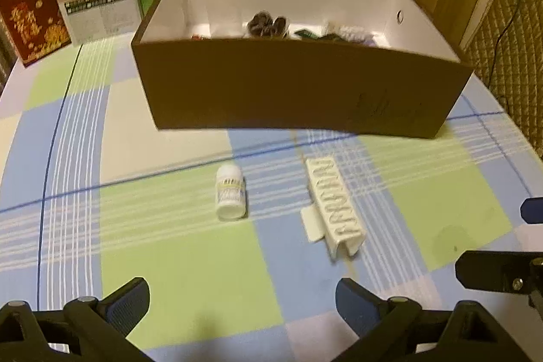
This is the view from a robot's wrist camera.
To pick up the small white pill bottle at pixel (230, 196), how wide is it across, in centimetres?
The small white pill bottle at pixel (230, 196) has a width of 2.6 cm.

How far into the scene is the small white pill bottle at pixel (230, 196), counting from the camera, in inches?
In camera coordinates, the small white pill bottle at pixel (230, 196) has a depth of 10.8 in.

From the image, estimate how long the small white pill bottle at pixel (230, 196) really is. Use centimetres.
A ruler laid along the small white pill bottle at pixel (230, 196) would read about 5.4 cm.

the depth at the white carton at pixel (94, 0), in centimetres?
The range from the camera to the white carton at pixel (94, 0) is 38.5 cm.

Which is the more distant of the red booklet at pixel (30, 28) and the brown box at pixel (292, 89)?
Between the red booklet at pixel (30, 28) and the brown box at pixel (292, 89), the object deeper in the scene is the red booklet.

